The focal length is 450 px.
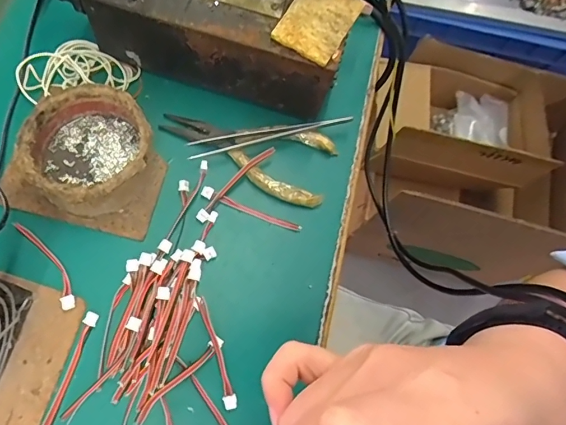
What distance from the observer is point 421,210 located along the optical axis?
32.56 inches

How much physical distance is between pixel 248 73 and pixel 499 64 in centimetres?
73.3

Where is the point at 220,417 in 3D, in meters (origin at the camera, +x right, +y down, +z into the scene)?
(-0.040, 0.128, 0.281)

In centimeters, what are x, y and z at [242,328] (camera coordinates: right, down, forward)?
(-2.8, 7.8, 30.3)

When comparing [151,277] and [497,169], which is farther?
[497,169]

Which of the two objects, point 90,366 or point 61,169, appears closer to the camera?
point 90,366

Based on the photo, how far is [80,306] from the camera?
0.940ft

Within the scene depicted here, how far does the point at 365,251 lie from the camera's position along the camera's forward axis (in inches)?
40.87

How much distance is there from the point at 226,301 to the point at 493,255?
75.2cm

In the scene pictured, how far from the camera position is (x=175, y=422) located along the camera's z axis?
0.279 m

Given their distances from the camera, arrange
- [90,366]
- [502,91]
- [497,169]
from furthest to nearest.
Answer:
[502,91] > [497,169] > [90,366]

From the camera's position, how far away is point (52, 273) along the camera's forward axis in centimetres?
29.1

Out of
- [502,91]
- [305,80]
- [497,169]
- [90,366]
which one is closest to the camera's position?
[90,366]

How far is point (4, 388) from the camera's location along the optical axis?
26.4 cm

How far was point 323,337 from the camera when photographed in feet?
1.024

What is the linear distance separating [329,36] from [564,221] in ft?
2.703

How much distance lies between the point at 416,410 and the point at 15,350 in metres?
0.250

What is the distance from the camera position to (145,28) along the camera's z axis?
0.297 metres

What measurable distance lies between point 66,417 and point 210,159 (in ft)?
0.642

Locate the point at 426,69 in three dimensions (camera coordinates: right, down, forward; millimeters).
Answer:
(267, -270, 874)

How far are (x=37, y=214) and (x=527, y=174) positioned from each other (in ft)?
2.717

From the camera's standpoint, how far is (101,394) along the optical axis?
274 millimetres

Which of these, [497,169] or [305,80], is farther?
[497,169]
